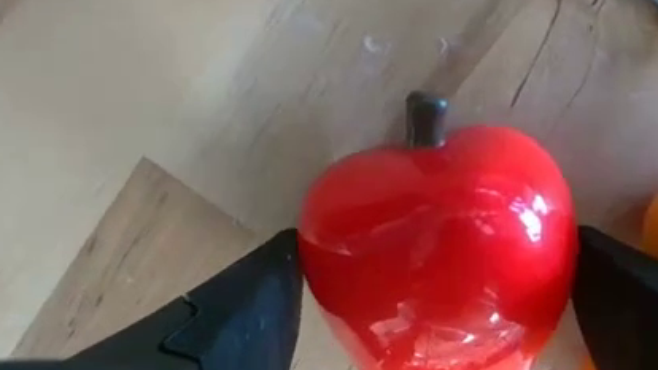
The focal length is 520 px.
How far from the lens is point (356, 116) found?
9.6cm

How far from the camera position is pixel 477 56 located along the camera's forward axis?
0.295 ft

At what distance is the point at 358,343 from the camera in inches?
3.72

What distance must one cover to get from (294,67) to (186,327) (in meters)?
0.049

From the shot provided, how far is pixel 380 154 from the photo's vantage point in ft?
0.302

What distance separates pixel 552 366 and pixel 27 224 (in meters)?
0.111

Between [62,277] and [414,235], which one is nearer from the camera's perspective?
[414,235]

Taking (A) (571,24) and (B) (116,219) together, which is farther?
(B) (116,219)

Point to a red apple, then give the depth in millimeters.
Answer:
(441,262), 84 millimeters

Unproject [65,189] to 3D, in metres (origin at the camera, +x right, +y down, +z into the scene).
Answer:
(-0.051, 0.001, 0.108)

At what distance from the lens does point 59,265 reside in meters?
0.113

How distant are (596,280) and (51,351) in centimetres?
11.2

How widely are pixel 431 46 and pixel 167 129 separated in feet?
0.170

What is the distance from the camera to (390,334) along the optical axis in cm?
9.0

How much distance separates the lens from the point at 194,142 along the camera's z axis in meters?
0.101

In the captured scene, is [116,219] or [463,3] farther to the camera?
[116,219]

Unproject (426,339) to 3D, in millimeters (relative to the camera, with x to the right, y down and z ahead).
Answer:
(17, 26, 88)

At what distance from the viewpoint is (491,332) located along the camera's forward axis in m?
0.086
